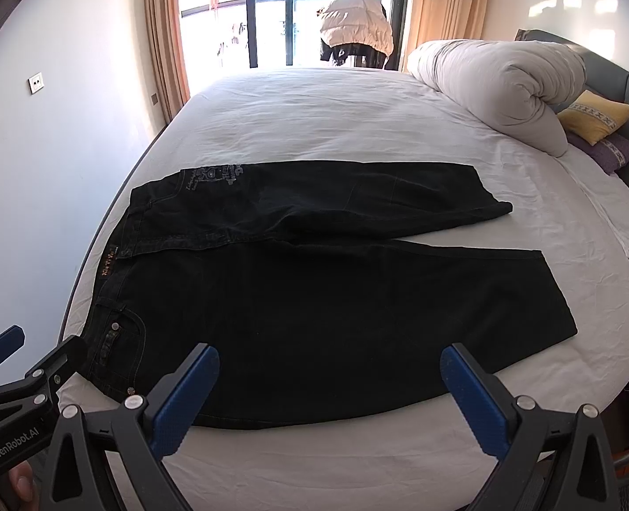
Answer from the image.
point (515, 363) range from camera (centimetres): 27.3
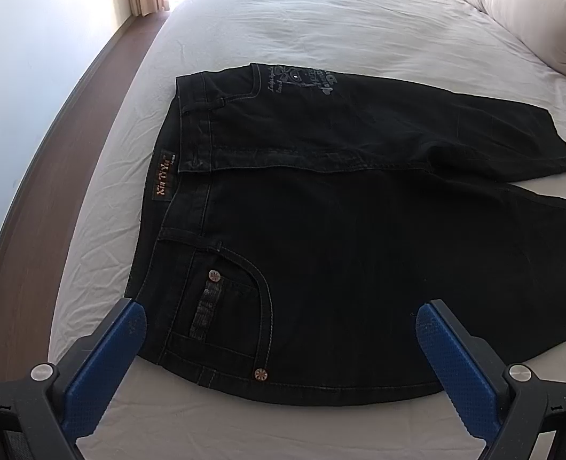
point (442, 208) range from camera (centimetres): 31.5
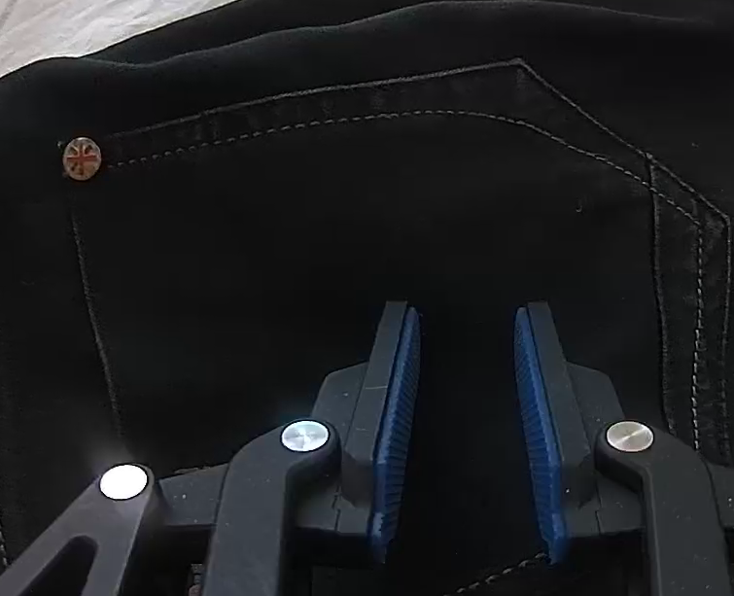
point (72, 288) range from camera (centimetres): 14.2
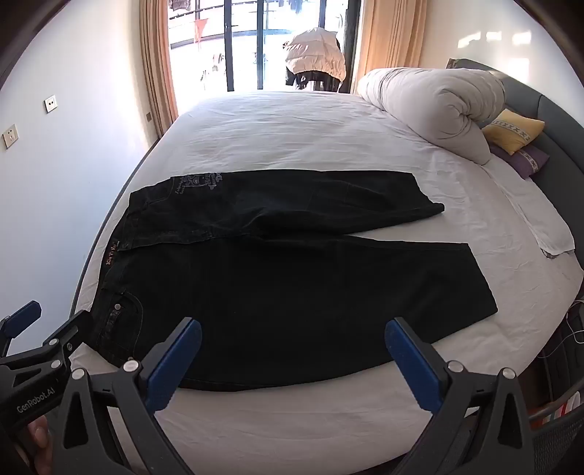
point (224, 403) range from camera (centimetres): 23.0
